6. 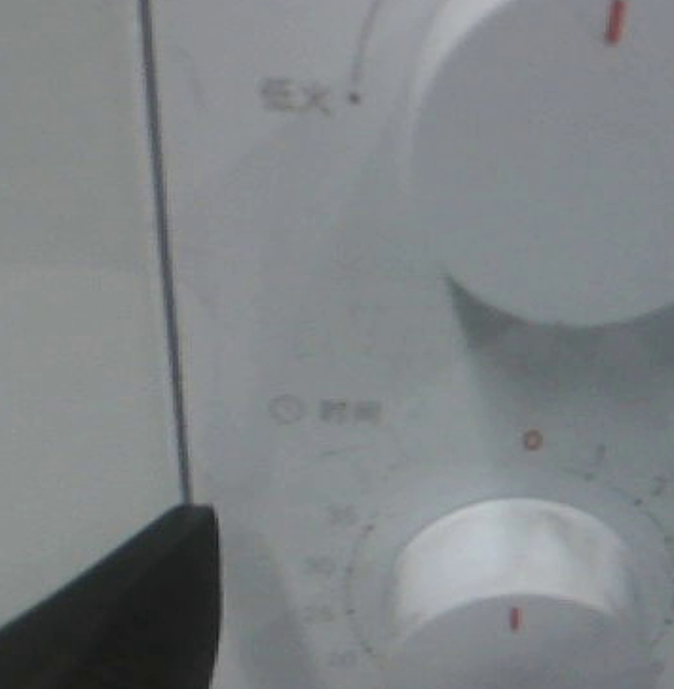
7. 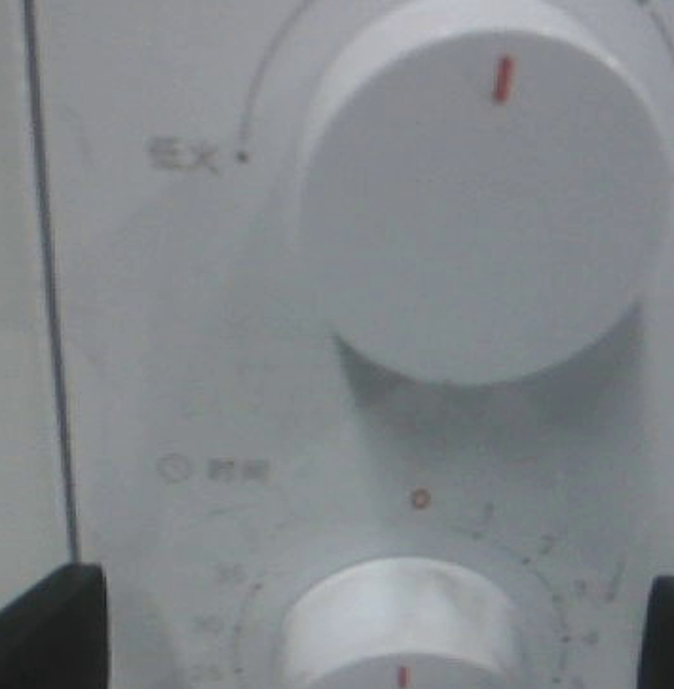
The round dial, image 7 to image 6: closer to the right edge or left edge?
right edge
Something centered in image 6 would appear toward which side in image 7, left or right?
left
